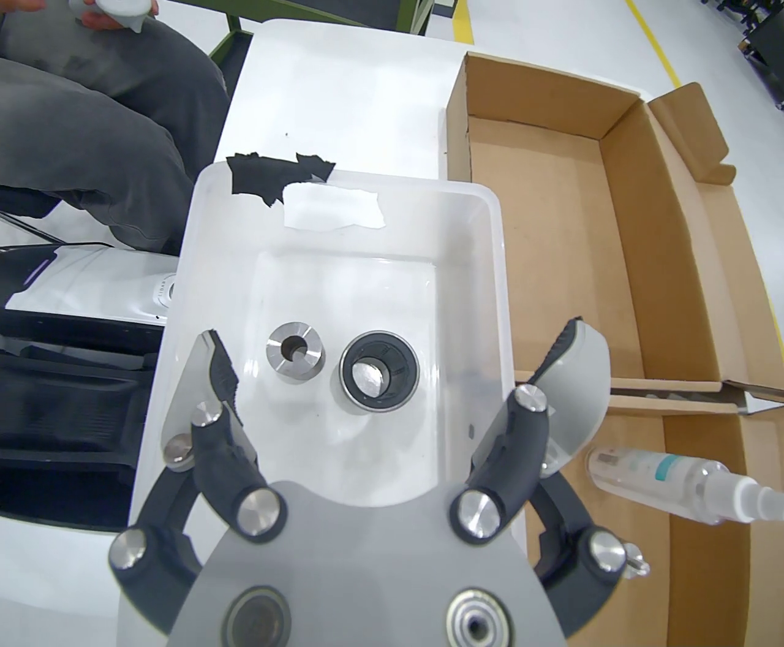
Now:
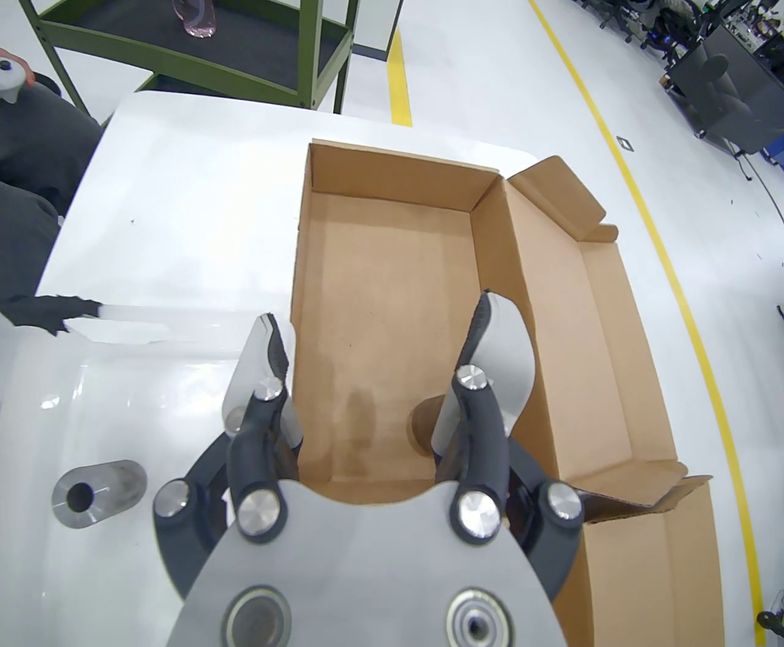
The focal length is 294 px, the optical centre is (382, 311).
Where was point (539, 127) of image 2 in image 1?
hidden
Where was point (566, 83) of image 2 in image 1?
[642, 42]
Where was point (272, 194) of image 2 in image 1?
[411, 114]
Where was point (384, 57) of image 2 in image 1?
[451, 15]
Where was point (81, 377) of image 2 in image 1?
[260, 266]
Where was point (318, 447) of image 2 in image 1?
hidden
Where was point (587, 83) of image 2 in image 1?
[663, 42]
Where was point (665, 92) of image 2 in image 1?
[744, 58]
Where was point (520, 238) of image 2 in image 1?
[666, 157]
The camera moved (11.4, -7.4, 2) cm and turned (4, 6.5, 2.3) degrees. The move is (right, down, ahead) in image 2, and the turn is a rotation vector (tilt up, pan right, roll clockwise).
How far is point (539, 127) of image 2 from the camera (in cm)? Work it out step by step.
Same point in image 1: hidden, so can't triangulate
Estimated depth ~ 159.5 cm
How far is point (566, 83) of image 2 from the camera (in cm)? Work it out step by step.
Same point in image 1: (642, 42)
Lens distortion: too large to triangulate
Estimated depth ~ 190.7 cm
